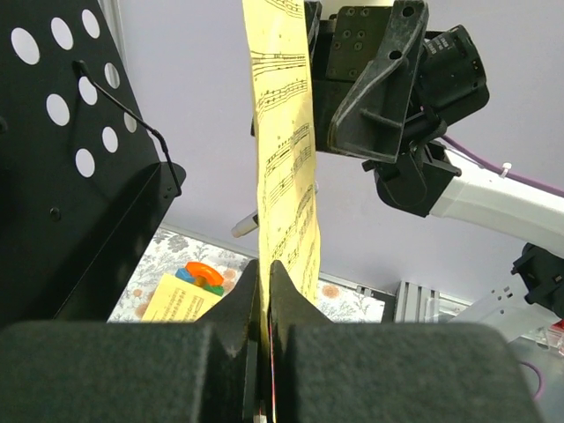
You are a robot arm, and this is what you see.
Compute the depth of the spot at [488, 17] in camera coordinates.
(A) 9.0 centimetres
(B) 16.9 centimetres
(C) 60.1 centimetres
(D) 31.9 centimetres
C
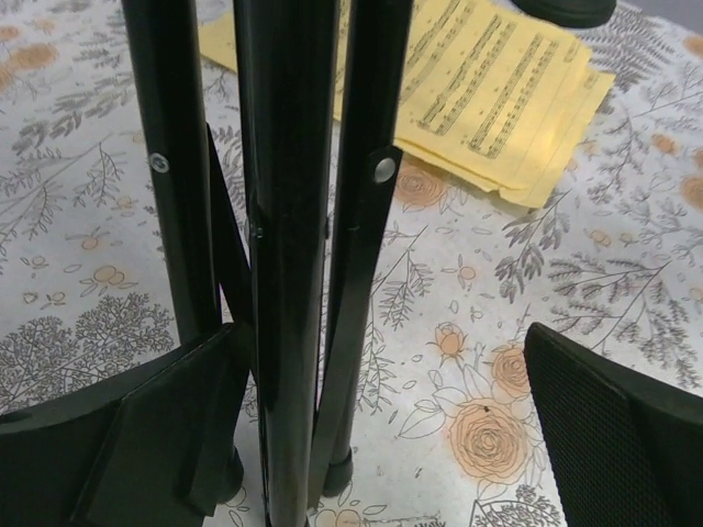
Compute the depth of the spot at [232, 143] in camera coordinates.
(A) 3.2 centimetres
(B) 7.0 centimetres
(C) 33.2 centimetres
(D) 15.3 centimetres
C
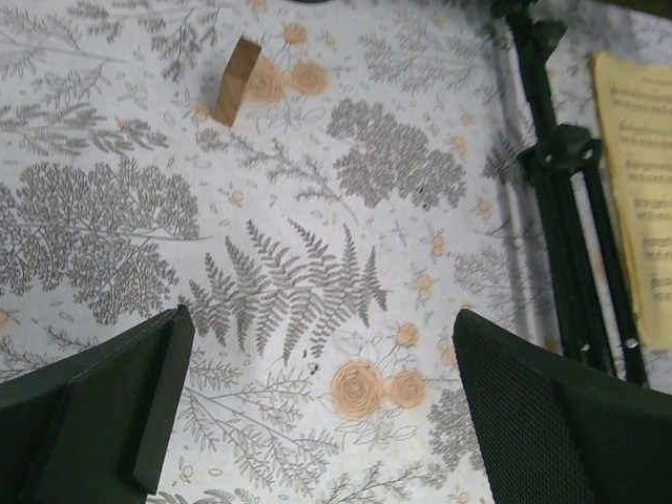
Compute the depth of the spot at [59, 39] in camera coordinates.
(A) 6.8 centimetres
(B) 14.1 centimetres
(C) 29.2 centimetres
C
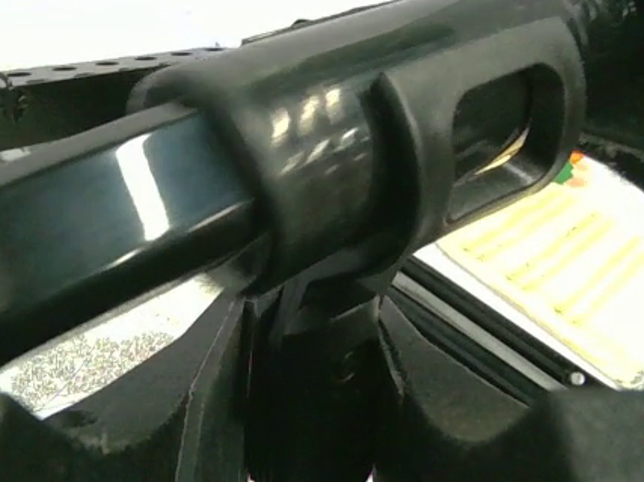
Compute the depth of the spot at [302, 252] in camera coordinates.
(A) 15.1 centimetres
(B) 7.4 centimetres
B
